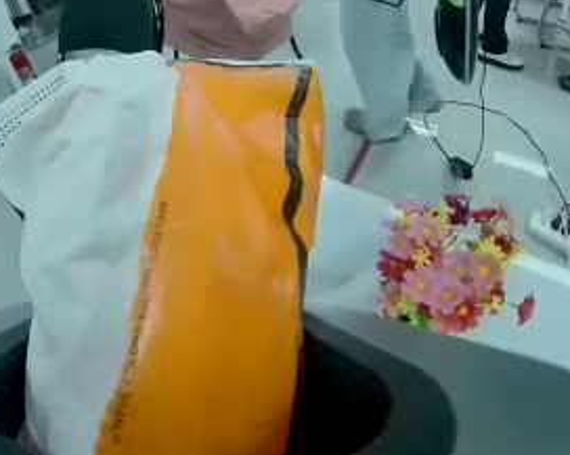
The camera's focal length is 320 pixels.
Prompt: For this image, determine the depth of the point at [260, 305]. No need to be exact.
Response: I'd say 7 centimeters.

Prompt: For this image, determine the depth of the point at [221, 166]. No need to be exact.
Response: I'd say 7 centimeters.

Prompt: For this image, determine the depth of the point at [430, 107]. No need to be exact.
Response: I'd say 140 centimeters.

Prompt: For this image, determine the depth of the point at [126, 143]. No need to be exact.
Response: I'd say 7 centimeters.

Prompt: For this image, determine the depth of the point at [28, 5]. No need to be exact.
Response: I'd say 226 centimeters.

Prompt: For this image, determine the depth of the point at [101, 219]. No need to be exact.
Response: I'd say 6 centimeters.

